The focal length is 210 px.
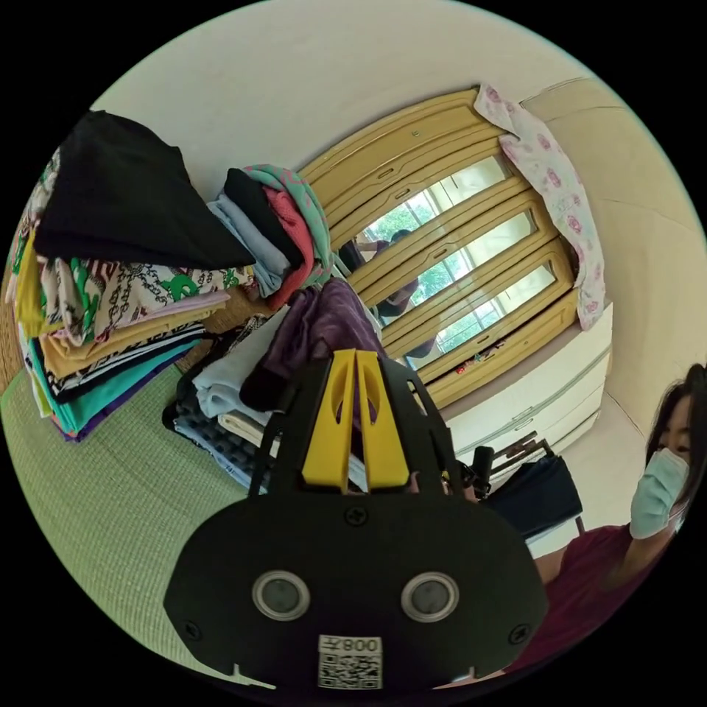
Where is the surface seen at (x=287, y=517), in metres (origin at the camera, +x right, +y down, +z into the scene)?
(-0.019, 0.043, 0.046)

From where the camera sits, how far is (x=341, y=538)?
42 millimetres

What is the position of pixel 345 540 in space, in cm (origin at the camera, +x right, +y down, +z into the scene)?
(-0.3, 4.7, 4.2)

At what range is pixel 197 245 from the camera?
30.5 centimetres

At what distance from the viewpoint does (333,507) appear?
0.049 m

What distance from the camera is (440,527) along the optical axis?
0.142 feet

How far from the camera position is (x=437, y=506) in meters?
0.048

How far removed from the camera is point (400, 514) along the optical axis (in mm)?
47

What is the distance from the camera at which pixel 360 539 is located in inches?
1.66

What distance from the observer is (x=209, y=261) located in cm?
33.6

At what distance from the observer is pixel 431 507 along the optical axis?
48 mm

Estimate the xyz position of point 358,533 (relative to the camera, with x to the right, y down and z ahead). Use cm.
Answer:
(0.0, 4.5, 4.3)
